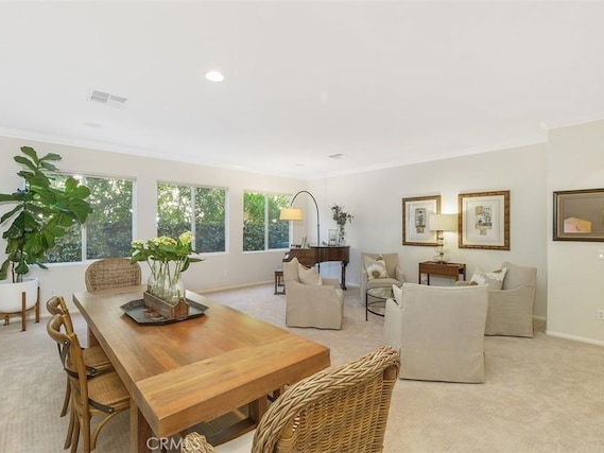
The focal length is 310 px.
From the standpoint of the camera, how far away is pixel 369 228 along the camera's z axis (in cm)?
652

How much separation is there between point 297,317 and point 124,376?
289 cm

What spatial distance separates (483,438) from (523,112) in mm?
3323

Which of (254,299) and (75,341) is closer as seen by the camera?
(75,341)

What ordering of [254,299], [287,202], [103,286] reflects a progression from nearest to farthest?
1. [103,286]
2. [254,299]
3. [287,202]

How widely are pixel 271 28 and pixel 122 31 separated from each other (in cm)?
100

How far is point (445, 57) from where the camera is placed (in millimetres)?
2369

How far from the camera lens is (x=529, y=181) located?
4502mm

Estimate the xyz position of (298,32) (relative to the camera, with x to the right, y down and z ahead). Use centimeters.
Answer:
(-2, -130, 206)

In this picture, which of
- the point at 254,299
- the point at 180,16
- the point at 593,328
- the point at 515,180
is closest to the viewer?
the point at 180,16

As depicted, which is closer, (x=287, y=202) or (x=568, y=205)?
(x=568, y=205)

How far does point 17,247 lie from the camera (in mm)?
3781

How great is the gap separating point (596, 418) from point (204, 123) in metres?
4.53

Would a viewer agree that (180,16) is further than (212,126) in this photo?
No

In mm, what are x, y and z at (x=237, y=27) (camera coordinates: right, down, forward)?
(-424, -1306, 2016)

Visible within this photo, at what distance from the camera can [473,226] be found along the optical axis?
5.01 metres

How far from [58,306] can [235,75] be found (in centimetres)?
213

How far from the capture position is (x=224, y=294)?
5.86 meters

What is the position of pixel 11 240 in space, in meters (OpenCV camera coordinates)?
(-3.59, 0.17, 3.76)

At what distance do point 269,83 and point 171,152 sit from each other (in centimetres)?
327

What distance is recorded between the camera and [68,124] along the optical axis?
3885 mm

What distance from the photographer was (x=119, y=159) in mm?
5010

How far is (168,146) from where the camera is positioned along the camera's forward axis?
502cm
